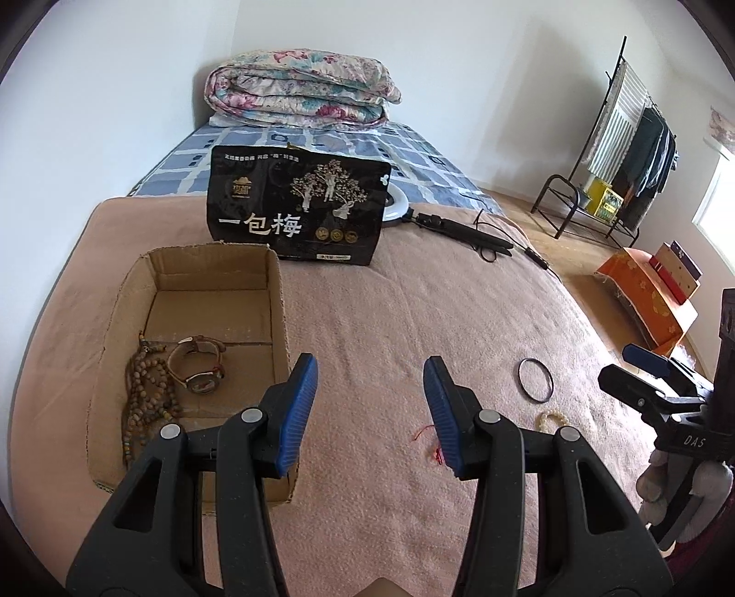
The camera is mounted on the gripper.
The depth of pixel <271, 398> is 0.084 metres.
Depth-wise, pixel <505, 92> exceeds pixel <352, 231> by 0.971 metres.
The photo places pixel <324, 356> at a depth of 0.293 metres.
